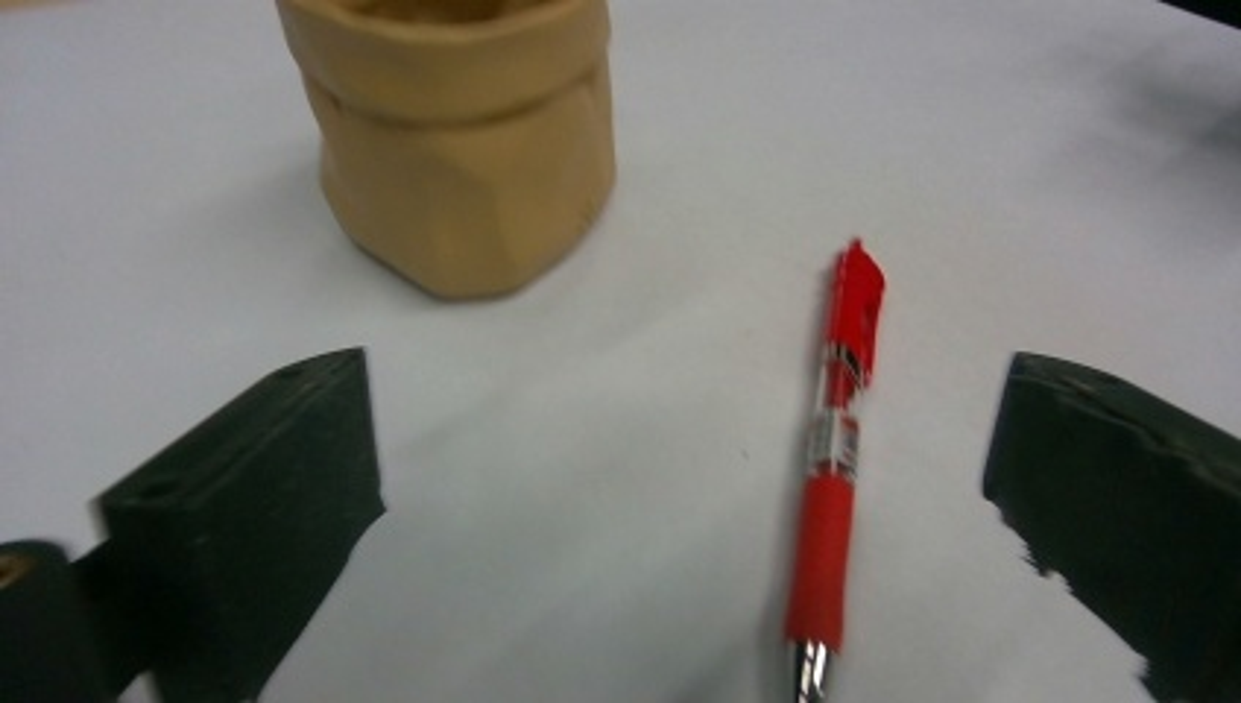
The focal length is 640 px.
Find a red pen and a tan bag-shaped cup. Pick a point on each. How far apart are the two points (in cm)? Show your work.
Red pen: pixel (835, 467), depth ≈ 15.2 cm
Tan bag-shaped cup: pixel (455, 133), depth ≈ 13.9 cm
Gap in the image plane ≈ 11.6 cm
Depth gap = 15.2 - 13.9 = 1.3 cm
Distance = √(gap in the image plane² + depth gap²) = √(11.6² + 1.3²) = 11.7 cm
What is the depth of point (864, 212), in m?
0.234
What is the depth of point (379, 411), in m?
0.163
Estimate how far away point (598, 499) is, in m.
0.153
